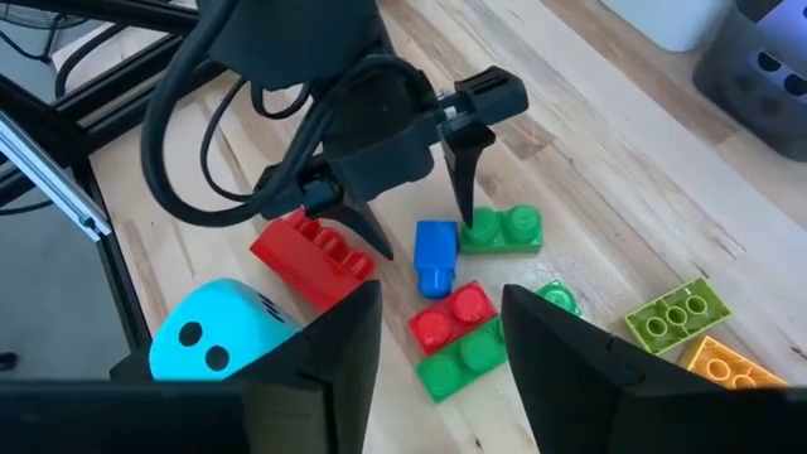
> Counting the blue brick at column 435, row 237 and the green brick at column 687, row 310, how many lie further right in the image than the green brick at column 687, row 310: one or none?
none
> Would a robot that believes the green brick at column 687, row 310 is further left than the blue brick at column 435, row 237 in this view be mistaken?
yes
